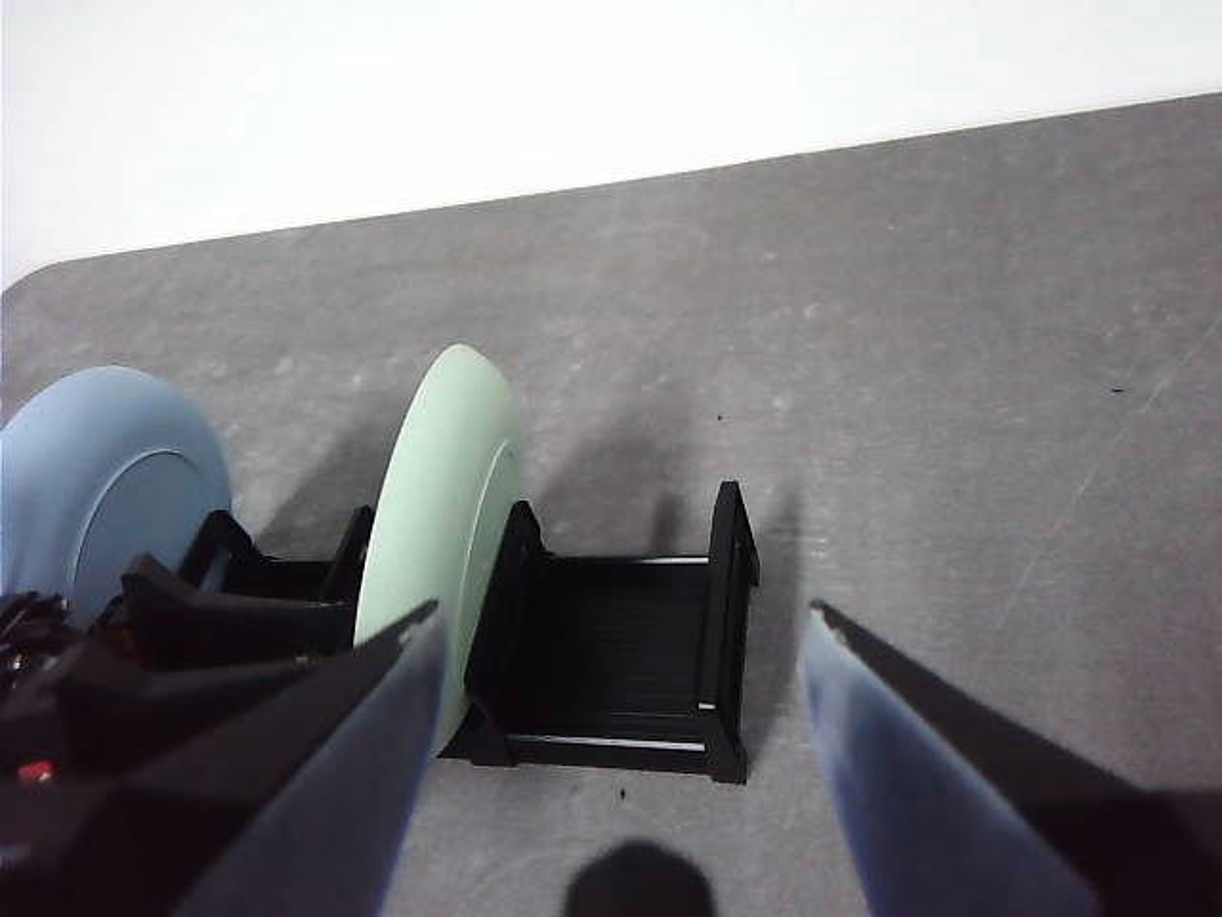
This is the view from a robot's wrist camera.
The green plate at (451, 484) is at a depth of 32.4 cm.
